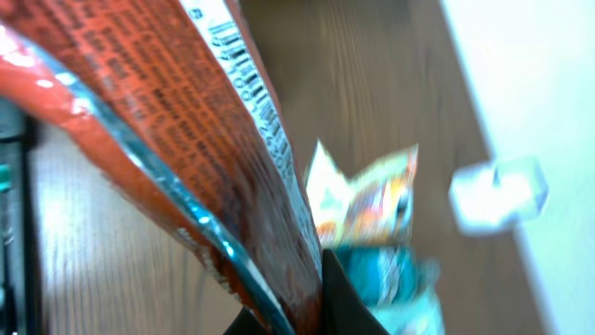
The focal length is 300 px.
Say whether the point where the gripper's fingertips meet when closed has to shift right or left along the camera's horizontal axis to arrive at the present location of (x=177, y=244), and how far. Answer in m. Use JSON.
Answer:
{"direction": "left", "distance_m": 0.128}

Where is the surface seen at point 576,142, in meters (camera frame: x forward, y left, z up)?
(0.481, -0.454, 0.038)

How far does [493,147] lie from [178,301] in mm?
613

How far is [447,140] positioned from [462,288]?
25.4cm

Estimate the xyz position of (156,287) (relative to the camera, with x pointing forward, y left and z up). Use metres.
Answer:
(0.311, 0.143, -0.125)

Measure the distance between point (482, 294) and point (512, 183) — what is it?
190 mm

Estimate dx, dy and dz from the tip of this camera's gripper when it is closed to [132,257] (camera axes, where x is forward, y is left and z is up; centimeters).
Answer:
(21.3, 16.7, -5.9)

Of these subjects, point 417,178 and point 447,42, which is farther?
point 447,42

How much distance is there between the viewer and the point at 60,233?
11.35 inches

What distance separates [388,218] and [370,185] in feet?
0.22

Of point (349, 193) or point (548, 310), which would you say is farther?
point (548, 310)

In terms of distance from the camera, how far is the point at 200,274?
33.1 cm

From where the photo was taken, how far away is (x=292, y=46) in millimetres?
454

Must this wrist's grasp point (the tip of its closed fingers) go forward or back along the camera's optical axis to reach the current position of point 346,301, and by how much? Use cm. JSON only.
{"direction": "back", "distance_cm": 3.0}

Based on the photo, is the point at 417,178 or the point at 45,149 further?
the point at 417,178

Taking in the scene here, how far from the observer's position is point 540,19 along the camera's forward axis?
50.8cm

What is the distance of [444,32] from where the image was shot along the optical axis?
2.051 ft

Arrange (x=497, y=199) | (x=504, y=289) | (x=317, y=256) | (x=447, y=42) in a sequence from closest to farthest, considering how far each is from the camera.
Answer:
(x=317, y=256) → (x=497, y=199) → (x=504, y=289) → (x=447, y=42)

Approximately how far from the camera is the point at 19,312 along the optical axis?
0.855ft

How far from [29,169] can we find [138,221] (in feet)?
0.36

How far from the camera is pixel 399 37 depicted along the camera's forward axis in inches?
22.11

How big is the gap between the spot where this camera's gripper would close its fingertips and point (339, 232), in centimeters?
27.6

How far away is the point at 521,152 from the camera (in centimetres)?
55.1

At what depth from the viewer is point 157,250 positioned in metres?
0.32

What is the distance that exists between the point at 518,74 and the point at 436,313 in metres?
0.44

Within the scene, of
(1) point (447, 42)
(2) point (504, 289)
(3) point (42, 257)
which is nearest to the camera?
(3) point (42, 257)

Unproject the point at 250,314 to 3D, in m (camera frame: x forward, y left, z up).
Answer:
(0.060, 0.009, -0.030)
